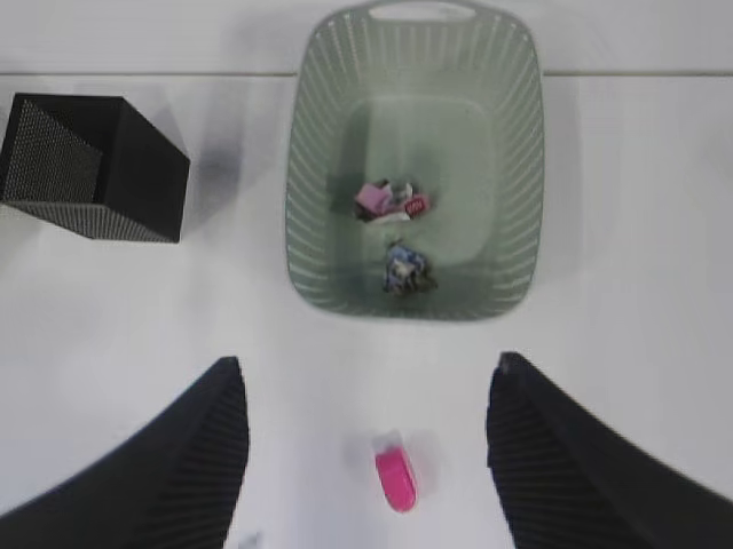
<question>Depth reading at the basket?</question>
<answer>roughly 43.0 centimeters</answer>
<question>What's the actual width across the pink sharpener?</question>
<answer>roughly 2.0 centimeters</answer>
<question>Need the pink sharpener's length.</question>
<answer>roughly 4.1 centimeters</answer>
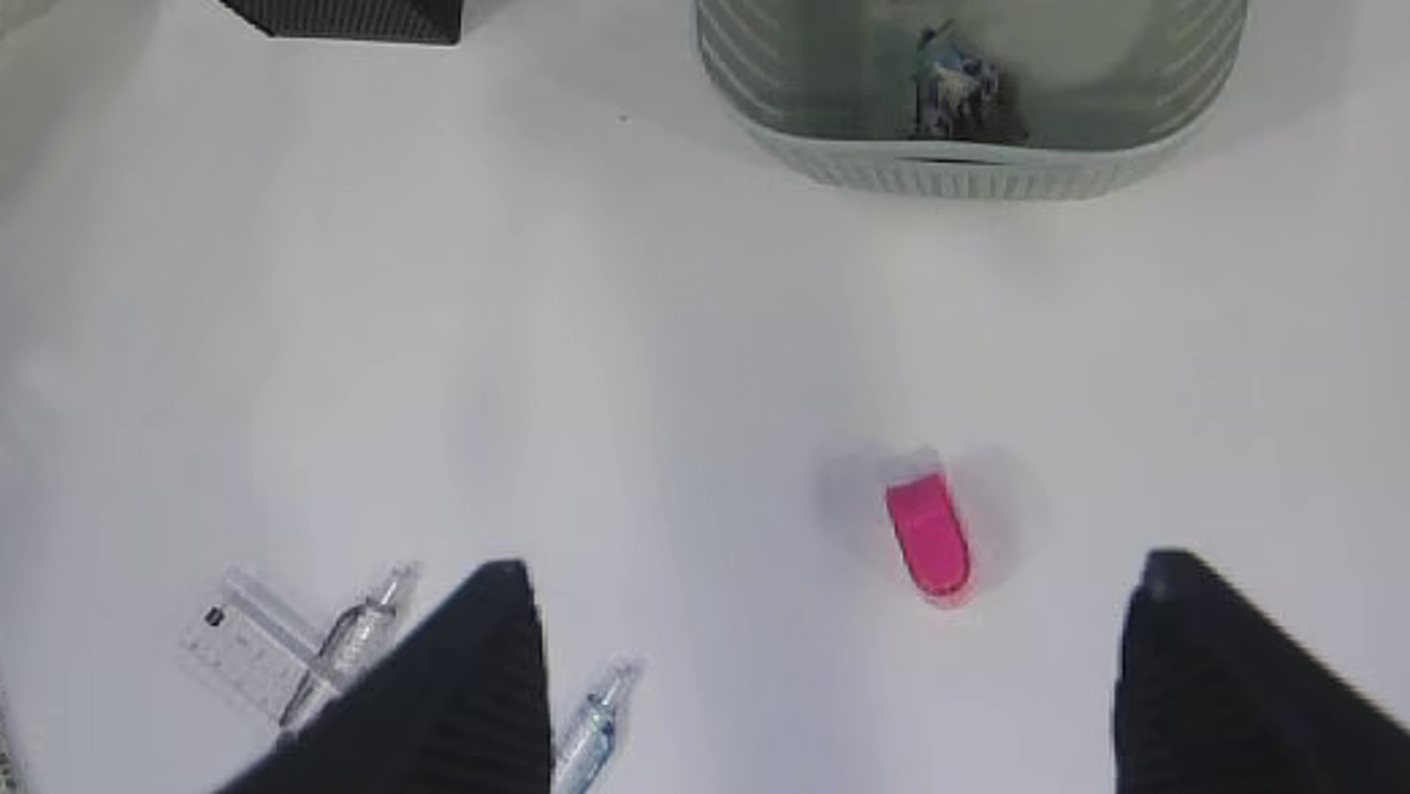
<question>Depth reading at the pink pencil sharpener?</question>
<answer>roughly 38.8 centimeters</answer>
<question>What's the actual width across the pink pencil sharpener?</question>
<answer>roughly 1.9 centimeters</answer>
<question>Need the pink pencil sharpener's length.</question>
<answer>roughly 3.9 centimeters</answer>
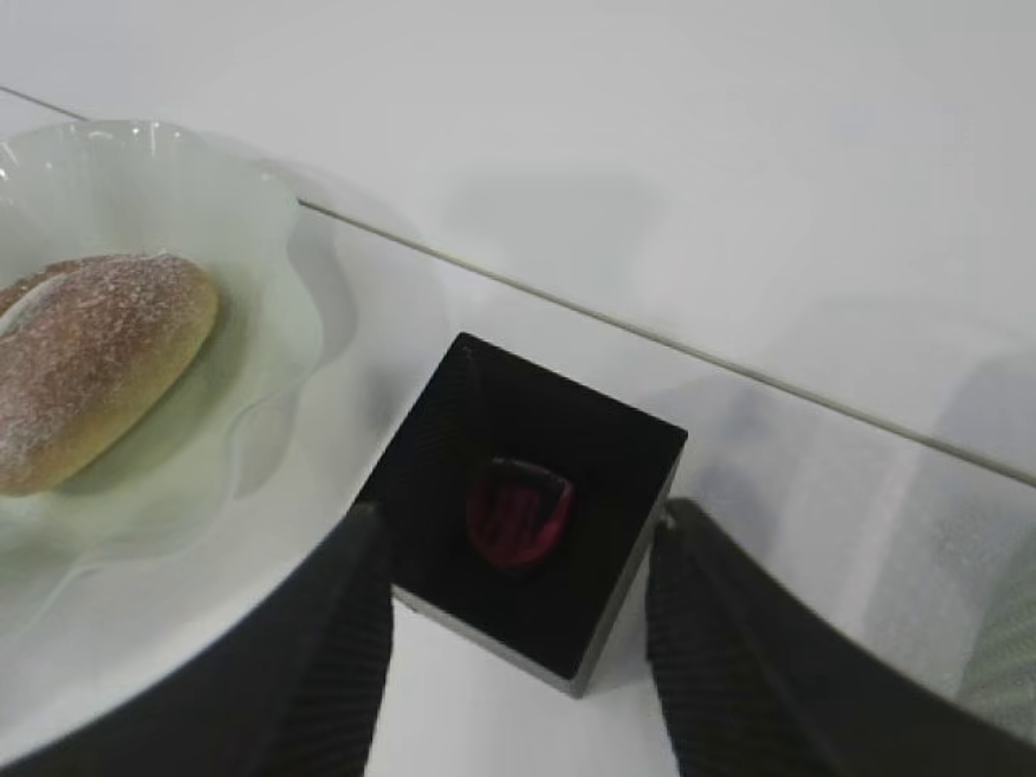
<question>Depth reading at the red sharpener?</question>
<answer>roughly 29.8 centimeters</answer>
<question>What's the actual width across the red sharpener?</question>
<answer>roughly 3.8 centimeters</answer>
